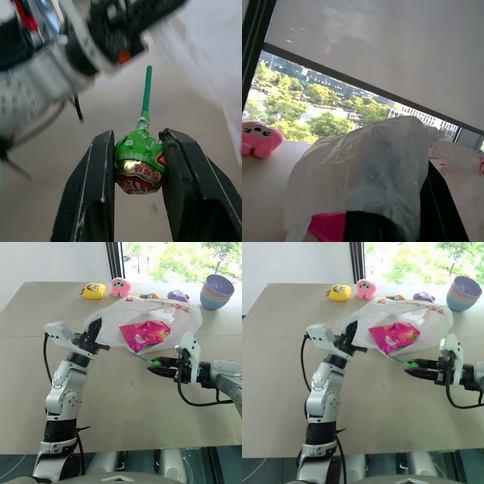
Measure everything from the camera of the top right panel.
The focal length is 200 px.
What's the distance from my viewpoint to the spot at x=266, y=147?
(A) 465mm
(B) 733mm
(A)
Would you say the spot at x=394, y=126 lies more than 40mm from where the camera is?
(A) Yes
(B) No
(A)
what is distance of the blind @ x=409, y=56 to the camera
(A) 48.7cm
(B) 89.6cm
(B)
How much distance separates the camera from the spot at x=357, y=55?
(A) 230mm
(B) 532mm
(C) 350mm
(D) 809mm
(D)
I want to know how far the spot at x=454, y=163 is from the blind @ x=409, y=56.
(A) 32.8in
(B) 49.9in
(A)
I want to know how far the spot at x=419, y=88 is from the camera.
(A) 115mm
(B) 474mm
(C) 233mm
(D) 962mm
(D)
